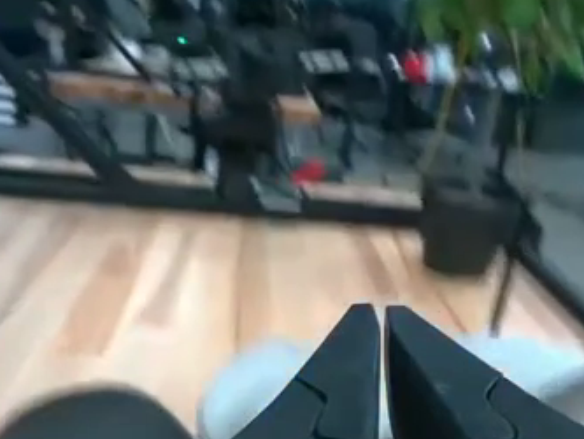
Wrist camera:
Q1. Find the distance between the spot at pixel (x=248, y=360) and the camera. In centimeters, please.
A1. Around 31.5 centimeters.

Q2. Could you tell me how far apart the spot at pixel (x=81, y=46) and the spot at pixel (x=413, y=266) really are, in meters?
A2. Around 1.687 meters.

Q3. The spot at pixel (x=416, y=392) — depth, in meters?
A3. Around 0.076 meters.

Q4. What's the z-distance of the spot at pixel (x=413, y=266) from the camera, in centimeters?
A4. Around 67.0 centimeters.

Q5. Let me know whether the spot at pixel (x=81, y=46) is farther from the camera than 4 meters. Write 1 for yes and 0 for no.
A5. 0

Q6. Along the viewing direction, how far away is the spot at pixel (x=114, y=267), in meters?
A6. Around 0.585 meters.

